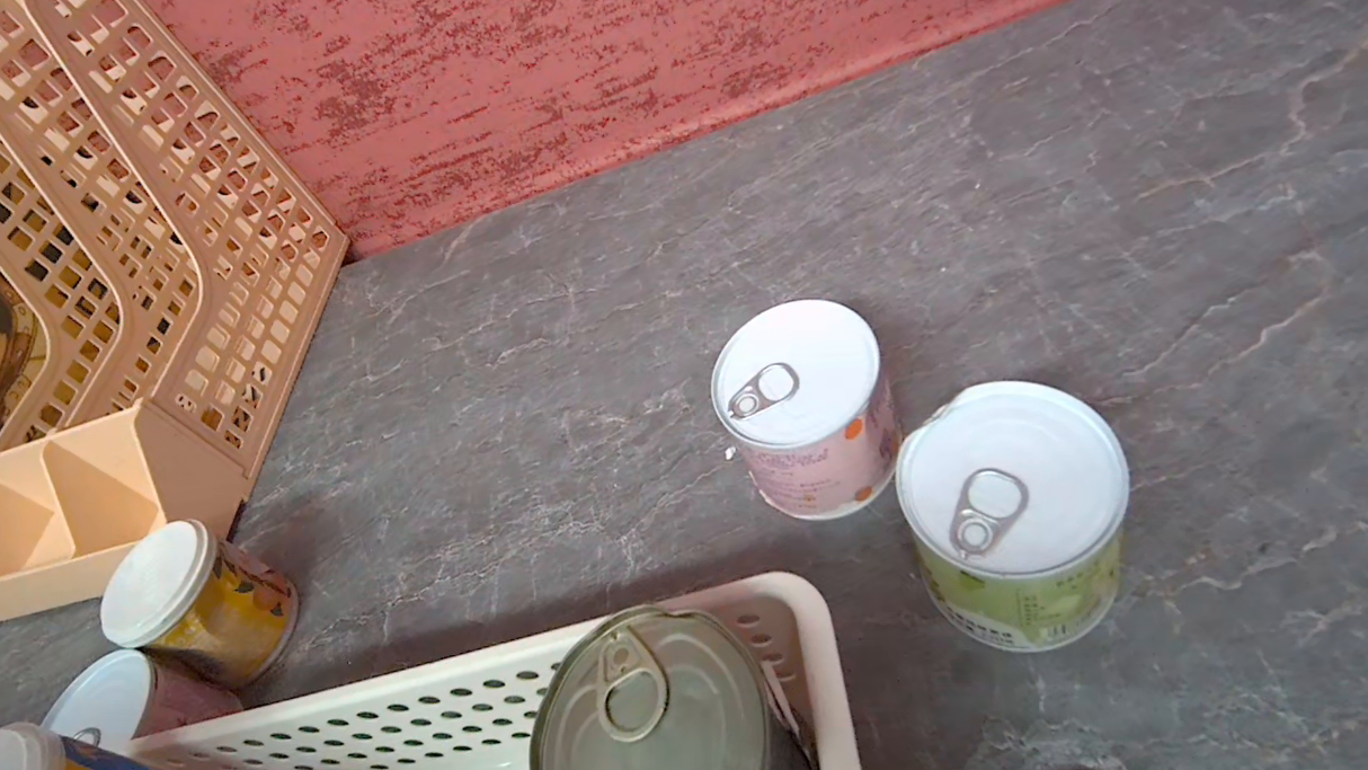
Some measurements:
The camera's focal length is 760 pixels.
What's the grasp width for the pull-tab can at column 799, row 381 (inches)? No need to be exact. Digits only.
3
